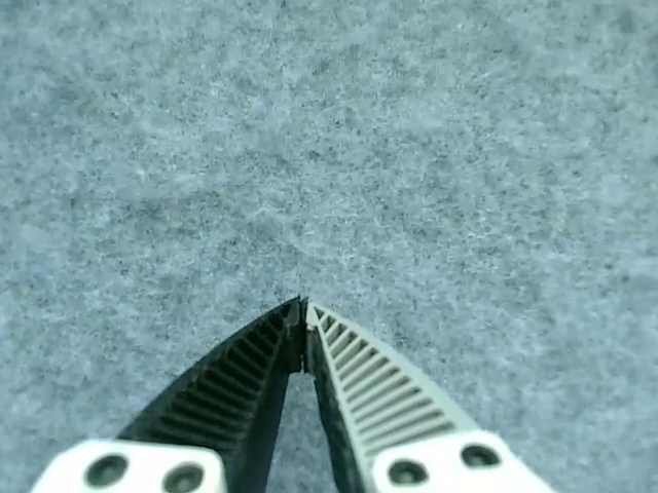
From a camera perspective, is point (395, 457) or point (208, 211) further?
point (208, 211)

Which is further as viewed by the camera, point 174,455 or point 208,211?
point 208,211

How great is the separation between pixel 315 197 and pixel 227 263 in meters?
0.03

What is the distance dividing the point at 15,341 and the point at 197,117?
0.272ft

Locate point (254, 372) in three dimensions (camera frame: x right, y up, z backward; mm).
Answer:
(-16, -27, -102)

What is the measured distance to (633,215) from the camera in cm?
13.8

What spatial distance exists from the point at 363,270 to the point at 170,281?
2.21 inches

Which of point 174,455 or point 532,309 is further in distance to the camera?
point 532,309

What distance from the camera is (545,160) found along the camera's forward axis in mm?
139

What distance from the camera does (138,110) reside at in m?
0.14

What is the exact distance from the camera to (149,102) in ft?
0.46

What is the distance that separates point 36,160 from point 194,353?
75 millimetres

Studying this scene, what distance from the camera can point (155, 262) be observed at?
136 millimetres

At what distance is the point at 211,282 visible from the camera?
135 mm

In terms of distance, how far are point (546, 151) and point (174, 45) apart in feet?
0.39

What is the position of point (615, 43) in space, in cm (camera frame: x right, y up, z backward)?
(8.8, 6.3, -14.3)

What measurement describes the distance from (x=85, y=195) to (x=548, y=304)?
13.9 centimetres

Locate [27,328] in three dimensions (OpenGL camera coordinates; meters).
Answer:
(-0.086, -0.023, -0.133)

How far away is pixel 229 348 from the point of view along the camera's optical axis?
4.20 inches

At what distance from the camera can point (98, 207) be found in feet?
0.45

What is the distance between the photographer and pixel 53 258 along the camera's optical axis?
0.445ft
